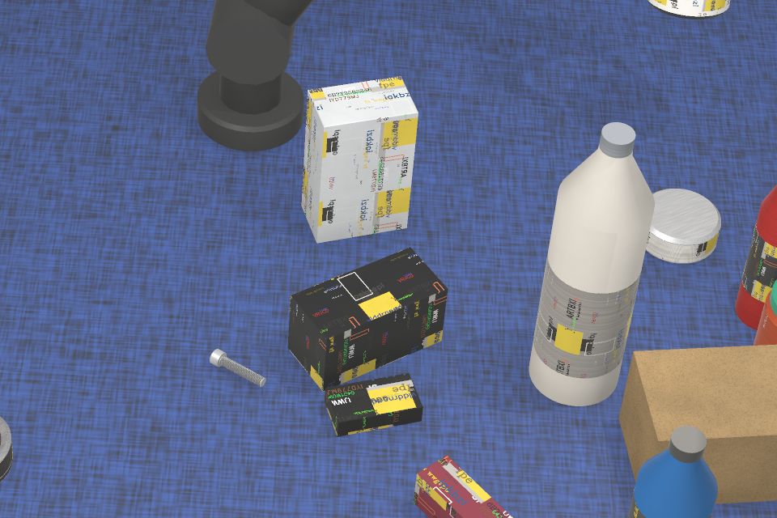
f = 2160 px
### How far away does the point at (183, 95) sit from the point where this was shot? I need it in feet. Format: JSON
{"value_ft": 7.8}

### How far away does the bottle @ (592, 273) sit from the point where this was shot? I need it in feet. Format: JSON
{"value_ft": 6.4}

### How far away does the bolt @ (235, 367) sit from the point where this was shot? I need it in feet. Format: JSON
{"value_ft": 6.8}

